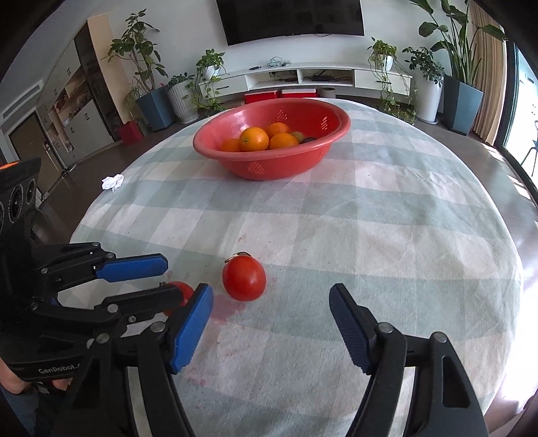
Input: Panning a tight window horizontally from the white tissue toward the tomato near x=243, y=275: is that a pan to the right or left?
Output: Right.
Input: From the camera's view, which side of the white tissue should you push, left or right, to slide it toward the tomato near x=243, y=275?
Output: Left.
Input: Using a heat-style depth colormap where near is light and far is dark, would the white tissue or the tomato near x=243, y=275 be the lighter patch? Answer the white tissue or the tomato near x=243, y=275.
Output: The tomato.
